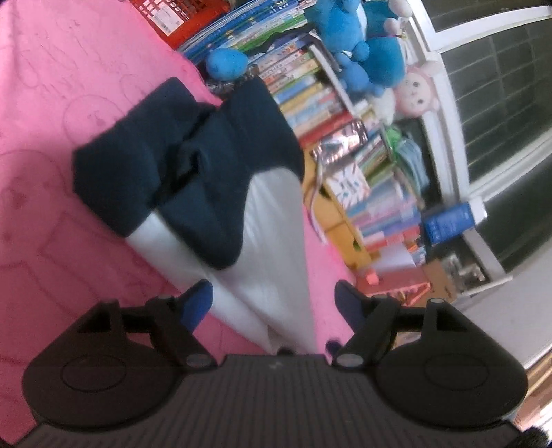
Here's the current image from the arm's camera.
So which is further, point column 444, row 75 or point column 452, row 233?
=> point column 452, row 233
So which is further, point column 409, row 277 or point column 305, row 124?
=> point column 409, row 277
So which is further, point column 440, row 414 or point column 470, row 257?
=> point column 470, row 257
Say the depth of point column 409, row 256. [millimetres]
=> 793 mm
